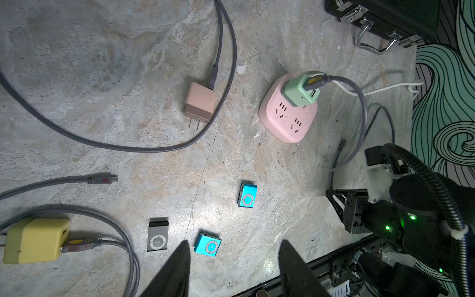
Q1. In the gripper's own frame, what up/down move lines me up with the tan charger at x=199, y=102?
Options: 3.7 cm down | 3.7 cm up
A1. 3.7 cm up

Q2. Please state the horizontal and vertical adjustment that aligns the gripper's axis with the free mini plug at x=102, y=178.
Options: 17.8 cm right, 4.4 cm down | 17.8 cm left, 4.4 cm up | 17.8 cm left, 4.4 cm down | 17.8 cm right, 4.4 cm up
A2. 17.8 cm left, 4.4 cm down

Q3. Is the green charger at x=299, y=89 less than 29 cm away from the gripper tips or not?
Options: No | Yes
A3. Yes

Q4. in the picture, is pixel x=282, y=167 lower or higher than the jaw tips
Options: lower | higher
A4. higher

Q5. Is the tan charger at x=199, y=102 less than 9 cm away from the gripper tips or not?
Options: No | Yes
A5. No

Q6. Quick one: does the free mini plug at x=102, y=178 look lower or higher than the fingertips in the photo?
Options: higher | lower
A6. higher

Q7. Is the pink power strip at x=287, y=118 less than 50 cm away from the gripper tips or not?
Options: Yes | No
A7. Yes

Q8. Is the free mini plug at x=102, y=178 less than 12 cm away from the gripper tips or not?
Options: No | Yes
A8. No

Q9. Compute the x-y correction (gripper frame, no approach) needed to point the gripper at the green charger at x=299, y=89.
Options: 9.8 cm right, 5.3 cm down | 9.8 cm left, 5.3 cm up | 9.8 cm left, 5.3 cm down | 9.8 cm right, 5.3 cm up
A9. 9.8 cm right, 5.3 cm up

